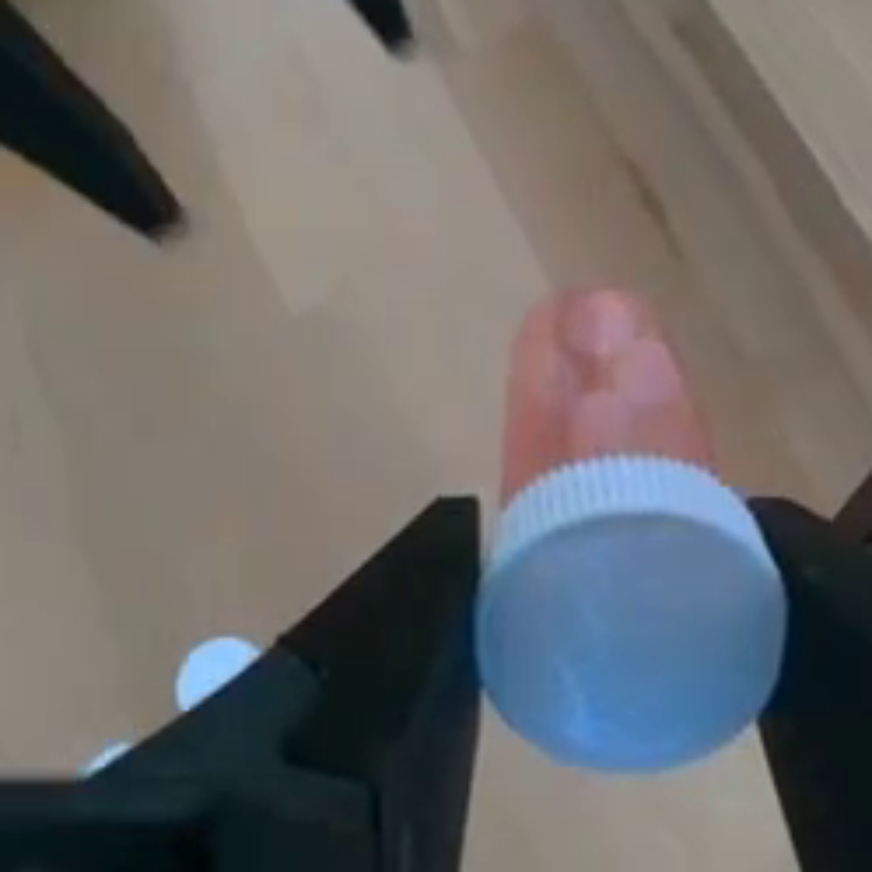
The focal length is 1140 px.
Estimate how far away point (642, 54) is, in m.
0.462
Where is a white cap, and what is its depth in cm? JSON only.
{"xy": [632, 586], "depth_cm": 8.7}
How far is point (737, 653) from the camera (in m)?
0.090
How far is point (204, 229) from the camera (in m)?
0.441
